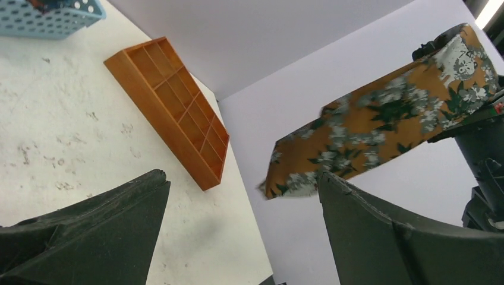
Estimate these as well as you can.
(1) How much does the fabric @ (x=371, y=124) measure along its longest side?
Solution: It measures roughly 24.1 cm.
